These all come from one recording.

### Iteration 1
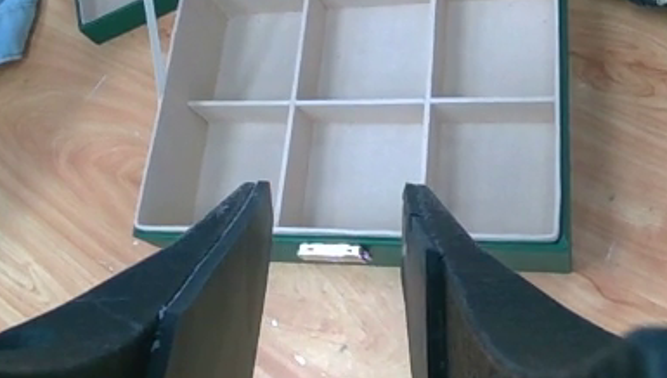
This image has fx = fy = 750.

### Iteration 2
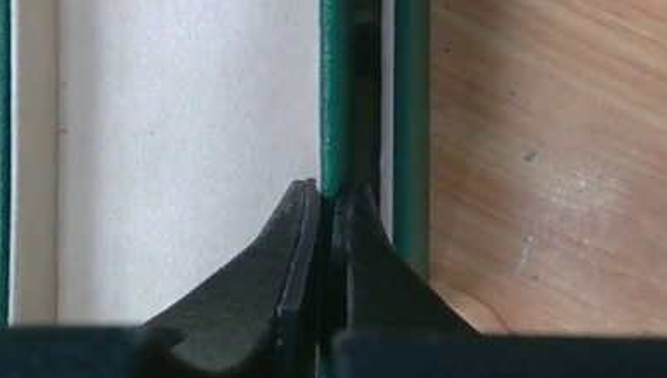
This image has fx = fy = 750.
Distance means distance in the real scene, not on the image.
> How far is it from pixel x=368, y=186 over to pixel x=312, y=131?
1.7 centimeters
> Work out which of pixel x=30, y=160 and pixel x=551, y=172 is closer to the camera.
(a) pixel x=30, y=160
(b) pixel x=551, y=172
a
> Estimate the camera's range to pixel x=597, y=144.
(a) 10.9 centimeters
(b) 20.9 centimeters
b
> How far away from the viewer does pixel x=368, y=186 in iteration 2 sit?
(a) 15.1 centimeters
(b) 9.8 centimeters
a
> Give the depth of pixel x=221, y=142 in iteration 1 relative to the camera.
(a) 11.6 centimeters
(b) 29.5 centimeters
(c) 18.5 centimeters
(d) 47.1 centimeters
d
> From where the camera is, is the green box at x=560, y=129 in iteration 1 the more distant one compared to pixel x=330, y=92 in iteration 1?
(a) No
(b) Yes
a
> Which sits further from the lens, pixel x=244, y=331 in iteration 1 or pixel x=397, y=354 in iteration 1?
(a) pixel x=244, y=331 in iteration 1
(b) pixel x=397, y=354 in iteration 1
b
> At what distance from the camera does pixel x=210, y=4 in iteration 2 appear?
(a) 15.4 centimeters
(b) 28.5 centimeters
a
